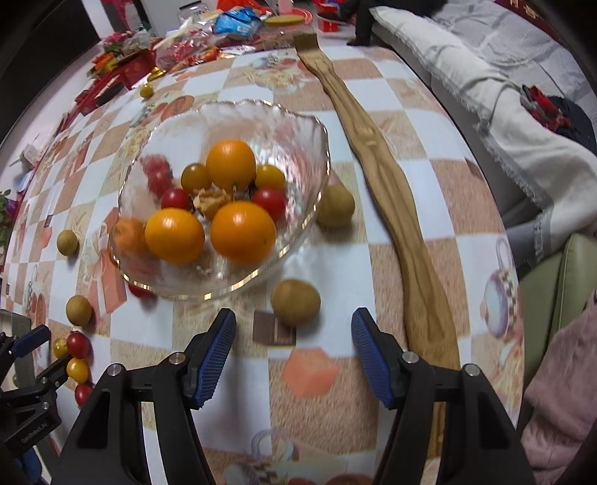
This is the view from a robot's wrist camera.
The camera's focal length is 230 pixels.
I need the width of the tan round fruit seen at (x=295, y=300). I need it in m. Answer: About 0.025 metres.
